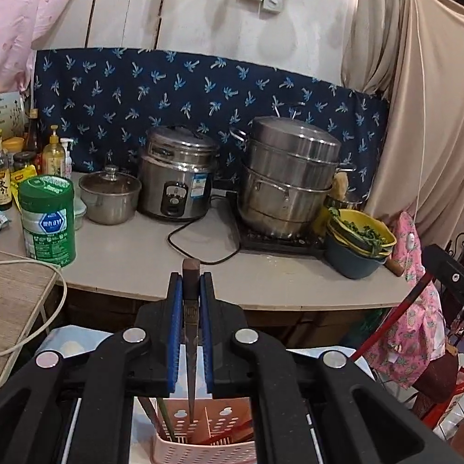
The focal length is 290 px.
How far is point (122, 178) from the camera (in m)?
0.828
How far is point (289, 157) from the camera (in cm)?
70.9
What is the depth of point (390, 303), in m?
0.657
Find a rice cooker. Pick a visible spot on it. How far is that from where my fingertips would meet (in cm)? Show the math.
Where the fingertips would meet: at (190, 280), depth: about 13.1 cm
Rice cooker: at (177, 179), depth: about 81.4 cm
Ahead = object depth - fingertip depth = 81.4 - 13.1 = 68.3 cm
Right of the fingertips: about -3.8 cm
Down from the fingertips: about -11.2 cm
Straight-line distance = sqrt(ahead^2 + right^2 + down^2) = sqrt(68.3^2 + (-3.8)^2 + (-11.2)^2) = 69.3 cm
